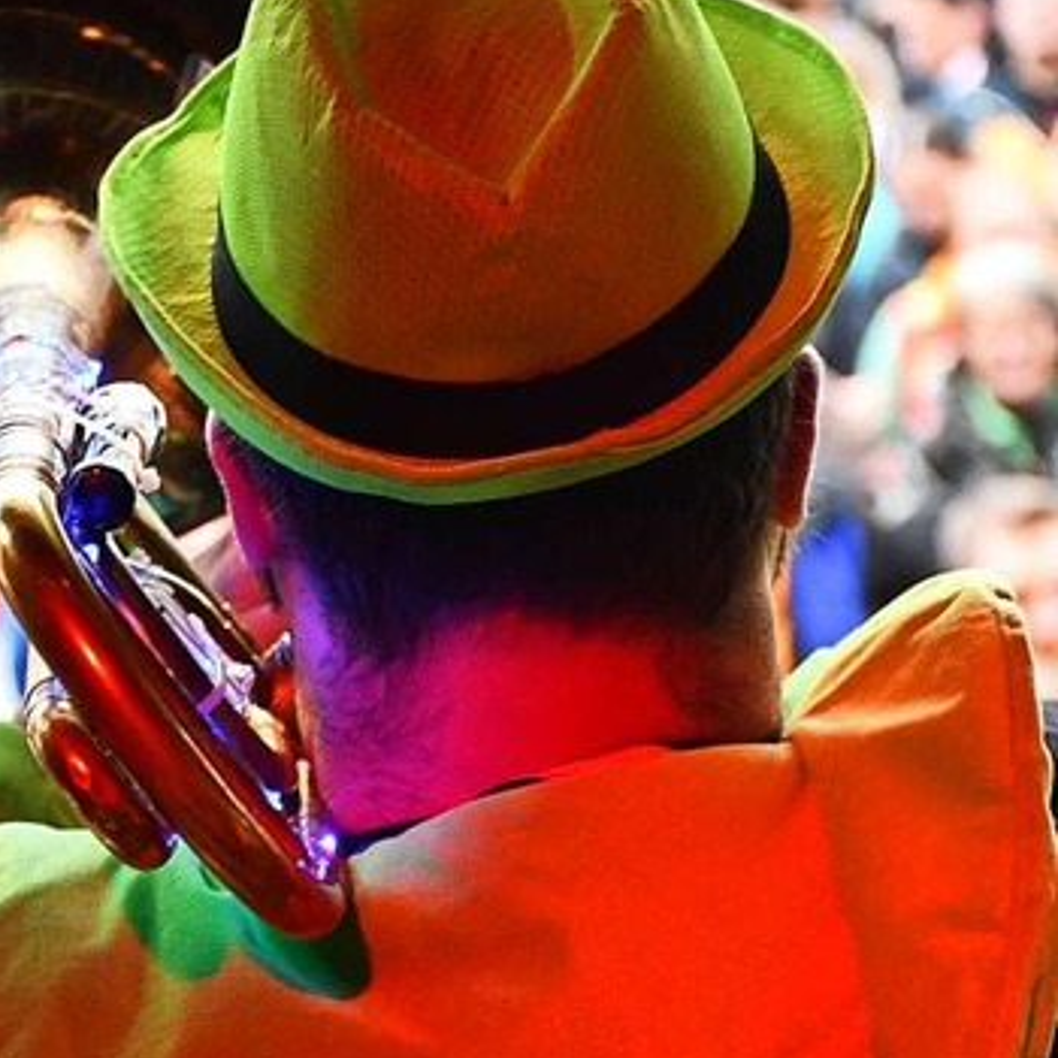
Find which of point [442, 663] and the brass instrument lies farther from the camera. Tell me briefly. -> The more distant is the brass instrument.
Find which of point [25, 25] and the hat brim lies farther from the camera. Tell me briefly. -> The more distant is point [25, 25].
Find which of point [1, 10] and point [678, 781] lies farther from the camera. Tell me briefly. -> The more distant is point [1, 10].
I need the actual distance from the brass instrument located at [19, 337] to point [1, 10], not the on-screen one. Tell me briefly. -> Just about 18 centimeters.
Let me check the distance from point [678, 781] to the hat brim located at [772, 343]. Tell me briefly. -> About 16 centimeters apart.
